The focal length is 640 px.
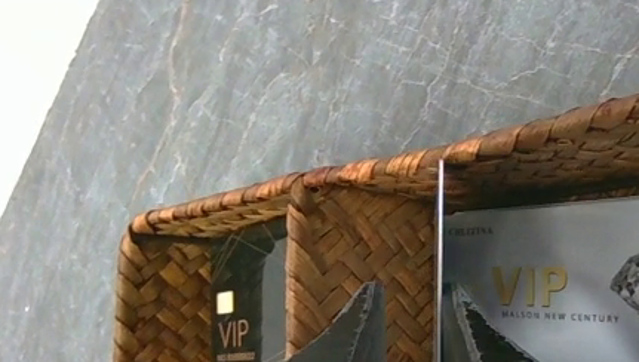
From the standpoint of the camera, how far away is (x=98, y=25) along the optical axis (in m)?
0.53

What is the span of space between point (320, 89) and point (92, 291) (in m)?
0.26

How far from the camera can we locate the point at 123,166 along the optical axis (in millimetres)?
462

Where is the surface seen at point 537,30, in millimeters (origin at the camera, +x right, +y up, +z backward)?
(77, 53, -219)

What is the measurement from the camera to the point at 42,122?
60.4 centimetres

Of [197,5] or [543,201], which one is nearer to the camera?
[543,201]

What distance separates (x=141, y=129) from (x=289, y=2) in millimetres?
160

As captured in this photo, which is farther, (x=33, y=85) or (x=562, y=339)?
(x=33, y=85)

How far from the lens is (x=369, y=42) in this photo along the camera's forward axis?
0.29 m

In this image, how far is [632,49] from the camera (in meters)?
0.19

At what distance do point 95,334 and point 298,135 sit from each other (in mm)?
239

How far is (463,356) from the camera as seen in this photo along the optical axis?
9.5 cm

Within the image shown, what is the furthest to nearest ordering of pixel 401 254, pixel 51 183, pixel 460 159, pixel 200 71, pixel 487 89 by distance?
pixel 51 183
pixel 200 71
pixel 487 89
pixel 401 254
pixel 460 159

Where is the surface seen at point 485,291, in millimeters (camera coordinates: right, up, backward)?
(53, -35, -196)

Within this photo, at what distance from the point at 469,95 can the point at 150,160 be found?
0.831 ft

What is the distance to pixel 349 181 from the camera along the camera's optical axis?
0.17 meters

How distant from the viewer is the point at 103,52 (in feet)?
1.70

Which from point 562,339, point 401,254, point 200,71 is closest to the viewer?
point 562,339

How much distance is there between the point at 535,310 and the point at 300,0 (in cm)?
21.1

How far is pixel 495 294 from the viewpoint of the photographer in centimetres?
19.3

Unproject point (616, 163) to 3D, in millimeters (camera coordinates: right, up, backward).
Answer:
(76, 5, -154)

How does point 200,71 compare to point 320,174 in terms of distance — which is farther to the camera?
point 200,71

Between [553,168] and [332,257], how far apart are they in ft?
0.22
